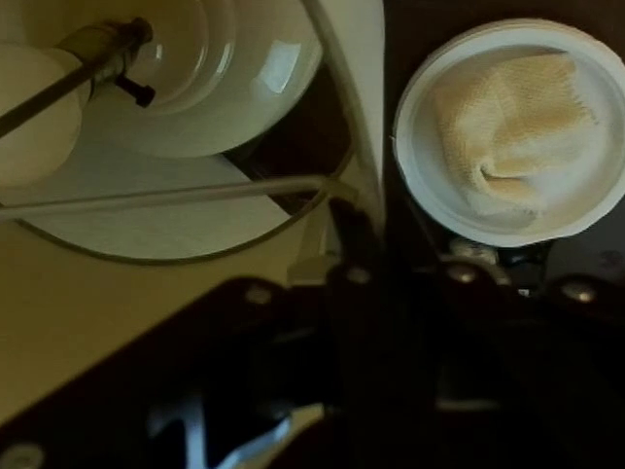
The physical width of the cream cloth at pixel column 518, row 127 comes out to 161 mm.
The scene depth at the cream cloth at pixel column 518, row 127 is 747 mm.
